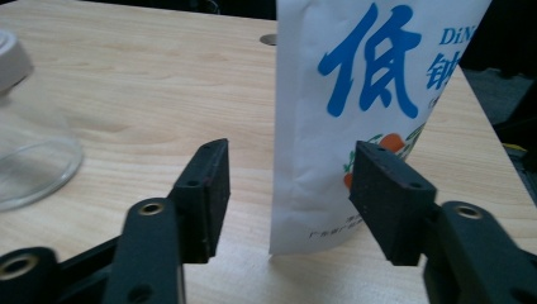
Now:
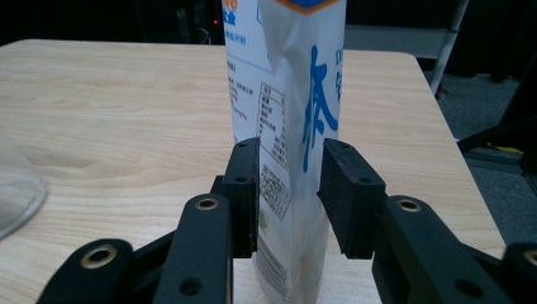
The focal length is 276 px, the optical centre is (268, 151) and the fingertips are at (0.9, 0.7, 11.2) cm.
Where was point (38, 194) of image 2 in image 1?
[74, 156]
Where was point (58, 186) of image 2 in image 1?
[94, 150]
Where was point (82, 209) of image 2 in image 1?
[121, 174]
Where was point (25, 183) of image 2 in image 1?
[60, 144]
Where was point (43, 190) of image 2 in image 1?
[79, 153]
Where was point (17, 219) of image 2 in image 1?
[55, 180]
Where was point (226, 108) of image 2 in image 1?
[258, 82]
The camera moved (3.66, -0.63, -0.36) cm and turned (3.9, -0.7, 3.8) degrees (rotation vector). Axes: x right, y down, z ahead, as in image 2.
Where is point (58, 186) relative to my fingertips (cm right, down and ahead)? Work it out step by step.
Same point in image 1: (94, 150)
Lens distortion: small
Corrected for the turn = (94, 150) rotated by (-3.9, 0.7, -3.8) degrees = (99, 180)
Parallax in x = 99 − 58 = 41 px
Pixels from centre = 99 − 268 = -169 px
Depth = (focal length × move right − pixels from centre × move ahead) ÷ parallax = (276 × 3.66 − (-169) × (-0.36)) ÷ 41 = (1010.16 − 60.84) ÷ 41 = 949.32 ÷ 41 = 23.2 cm
Right of the camera = (x − centre x) × depth ÷ focal length = (58 − 268) × 23.2 ÷ 276 = -17.7 cm
Down from the camera = (y − centre y) × depth ÷ focal length = (186 − 151) × 23.2 ÷ 276 = 2.9 cm
Offset = (right, down, depth) − fingertips = (-17.7, 2.9, 23.2) − (0.9, 0.7, 11.2) = (-18.6, 2.2, 12.0) cm
Between the fingers? no
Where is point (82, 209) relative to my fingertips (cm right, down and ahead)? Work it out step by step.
Same point in image 1: (121, 174)
Lens distortion: small
Corrected for the turn = (121, 174) rotated by (-3.9, 0.7, -3.8) degrees = (126, 202)
Parallax in x = 126 − 82 = 44 px
Pixels from centre = 126 − 268 = -142 px
Depth = (focal length × move right − pixels from centre × move ahead) ÷ parallax = (276 × 3.66 − (-142) × (-0.36)) ÷ 44 = (1010.16 − 51.12) ÷ 44 = 959.04 ÷ 44 = 21.8 cm
Right of the camera = (x − centre x) × depth ÷ focal length = (82 − 268) × 21.8 ÷ 276 = -14.7 cm
Down from the camera = (y − centre y) × depth ÷ focal length = (209 − 151) × 21.8 ÷ 276 = 4.6 cm
Offset = (right, down, depth) − fingertips = (-14.7, 4.6, 21.8) − (0.9, 0.7, 11.2) = (-15.6, 3.9, 10.6) cm
Between the fingers? no
